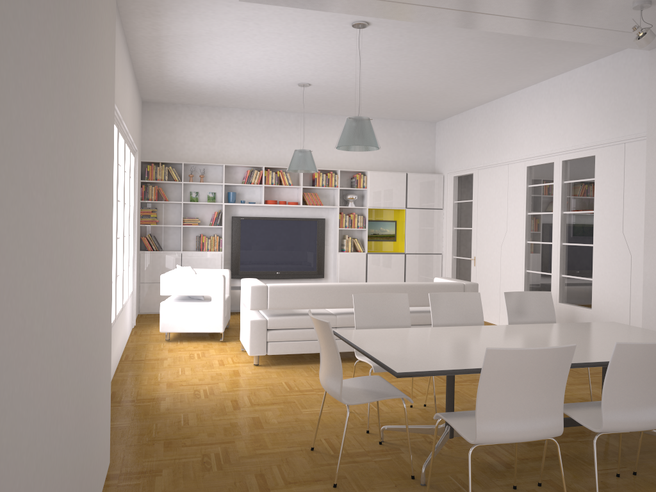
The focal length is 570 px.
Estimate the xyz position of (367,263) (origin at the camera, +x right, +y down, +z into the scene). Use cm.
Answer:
(71, 53, 1019)

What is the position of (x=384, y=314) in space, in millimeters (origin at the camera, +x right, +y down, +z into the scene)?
(457, 646, 4577)

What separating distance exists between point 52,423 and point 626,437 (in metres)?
3.84

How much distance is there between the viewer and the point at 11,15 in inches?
49.6

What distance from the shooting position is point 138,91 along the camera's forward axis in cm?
836

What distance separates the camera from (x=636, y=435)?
409 cm

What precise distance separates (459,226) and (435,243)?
53 cm

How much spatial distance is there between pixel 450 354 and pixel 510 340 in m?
0.68

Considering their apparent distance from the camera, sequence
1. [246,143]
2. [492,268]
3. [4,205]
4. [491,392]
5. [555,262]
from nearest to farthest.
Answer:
[4,205] → [491,392] → [555,262] → [492,268] → [246,143]

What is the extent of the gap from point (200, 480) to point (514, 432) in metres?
1.77

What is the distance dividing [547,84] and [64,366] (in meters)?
7.32

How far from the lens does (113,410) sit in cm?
443

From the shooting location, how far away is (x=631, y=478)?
3373mm

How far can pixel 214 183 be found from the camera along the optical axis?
946 centimetres

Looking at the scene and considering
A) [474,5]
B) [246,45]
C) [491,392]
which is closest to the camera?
[491,392]

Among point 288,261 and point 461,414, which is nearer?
point 461,414

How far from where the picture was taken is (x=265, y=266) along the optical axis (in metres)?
9.91

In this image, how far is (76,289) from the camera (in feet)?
7.12

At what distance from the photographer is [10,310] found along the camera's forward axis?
1.29 metres

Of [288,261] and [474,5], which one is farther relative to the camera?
[288,261]

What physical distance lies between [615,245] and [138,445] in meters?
5.40

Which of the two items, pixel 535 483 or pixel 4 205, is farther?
pixel 535 483

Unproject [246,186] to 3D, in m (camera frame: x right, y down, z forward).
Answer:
(-1.41, -0.82, 9.88)
